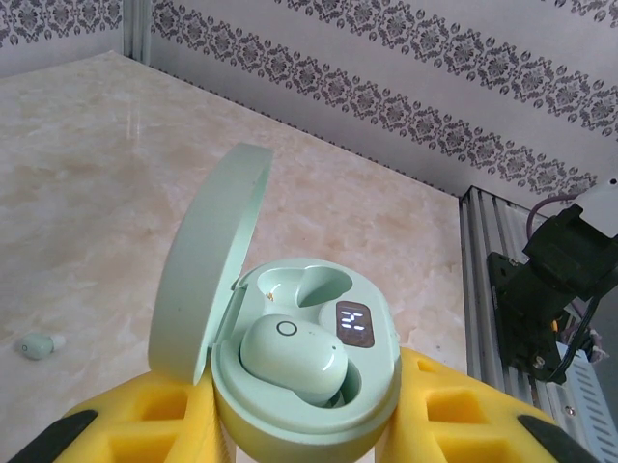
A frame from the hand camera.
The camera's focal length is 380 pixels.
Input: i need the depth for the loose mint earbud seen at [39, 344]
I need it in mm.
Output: The loose mint earbud seen at [39, 344] lies at roughly 270 millimeters from the camera.
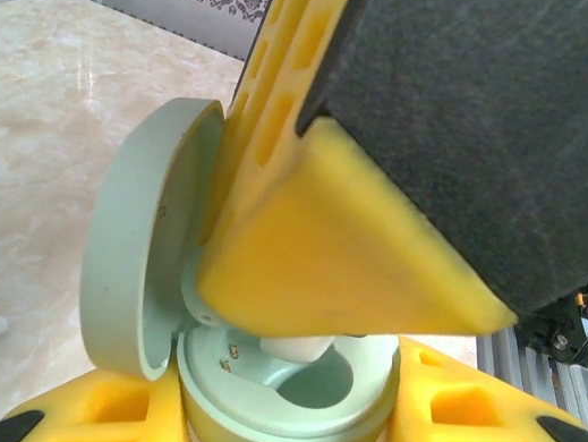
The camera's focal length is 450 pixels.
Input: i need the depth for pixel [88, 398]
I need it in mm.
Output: Pixel [88, 398] lies at roughly 69 millimeters from the camera.
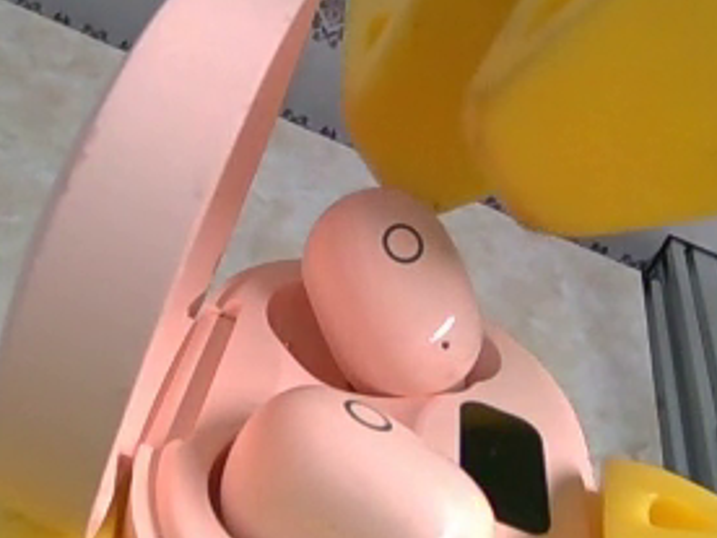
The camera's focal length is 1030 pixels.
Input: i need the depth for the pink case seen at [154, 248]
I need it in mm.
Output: The pink case seen at [154, 248] lies at roughly 72 millimeters from the camera.
